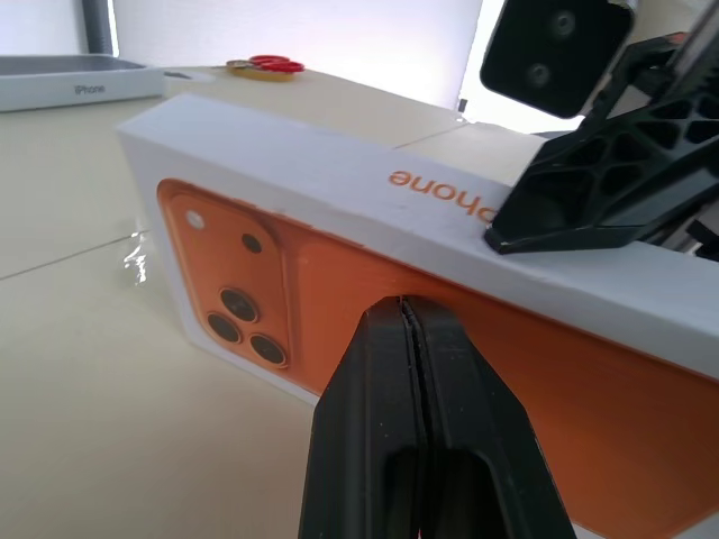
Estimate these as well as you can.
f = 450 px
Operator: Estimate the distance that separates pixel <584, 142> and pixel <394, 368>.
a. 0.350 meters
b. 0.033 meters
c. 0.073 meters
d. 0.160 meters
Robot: c
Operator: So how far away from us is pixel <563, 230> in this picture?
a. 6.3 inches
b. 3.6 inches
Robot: b
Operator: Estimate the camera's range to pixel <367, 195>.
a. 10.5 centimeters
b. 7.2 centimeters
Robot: a
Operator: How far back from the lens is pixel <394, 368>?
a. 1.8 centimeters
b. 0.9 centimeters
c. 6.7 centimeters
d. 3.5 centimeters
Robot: c
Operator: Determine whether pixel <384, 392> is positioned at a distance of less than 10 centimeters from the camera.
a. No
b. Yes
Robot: b
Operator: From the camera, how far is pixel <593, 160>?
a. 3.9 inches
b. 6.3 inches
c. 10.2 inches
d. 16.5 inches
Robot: a
